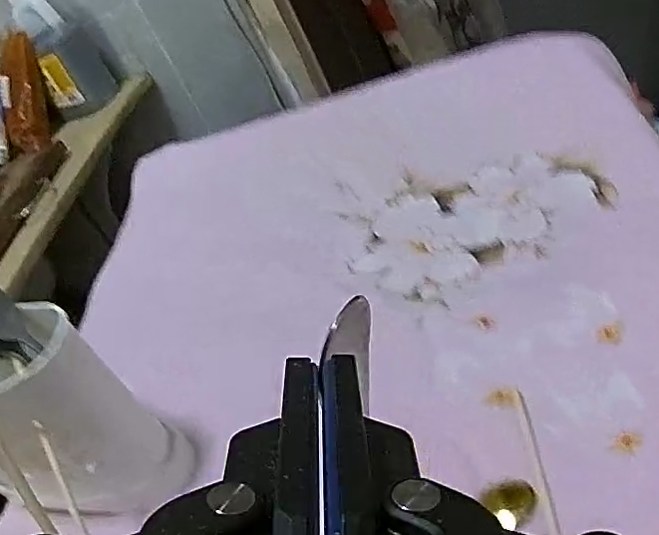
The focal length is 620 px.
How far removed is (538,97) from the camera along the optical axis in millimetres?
472

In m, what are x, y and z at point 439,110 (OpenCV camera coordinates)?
(0.096, -0.136, 0.516)

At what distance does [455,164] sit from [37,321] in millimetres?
317

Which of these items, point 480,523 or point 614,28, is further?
point 614,28

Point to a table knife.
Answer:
(348, 334)

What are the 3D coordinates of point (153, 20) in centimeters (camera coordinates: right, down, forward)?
(-27.9, -38.8, 88.6)

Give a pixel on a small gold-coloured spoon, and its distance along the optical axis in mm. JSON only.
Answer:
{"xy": [507, 498], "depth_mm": 262}

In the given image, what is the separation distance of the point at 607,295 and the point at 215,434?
245 millimetres

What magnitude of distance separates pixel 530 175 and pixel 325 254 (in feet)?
0.520

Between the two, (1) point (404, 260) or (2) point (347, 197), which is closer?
(1) point (404, 260)

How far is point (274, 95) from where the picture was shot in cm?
97.5

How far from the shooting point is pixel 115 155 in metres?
1.058

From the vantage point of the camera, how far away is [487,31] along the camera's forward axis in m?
1.517

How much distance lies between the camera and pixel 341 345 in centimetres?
13.3

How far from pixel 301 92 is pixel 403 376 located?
2.385ft

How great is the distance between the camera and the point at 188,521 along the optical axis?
0.076 meters

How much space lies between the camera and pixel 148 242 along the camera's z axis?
548mm

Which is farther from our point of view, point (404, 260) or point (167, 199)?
point (167, 199)

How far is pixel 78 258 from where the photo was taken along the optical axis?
969 mm
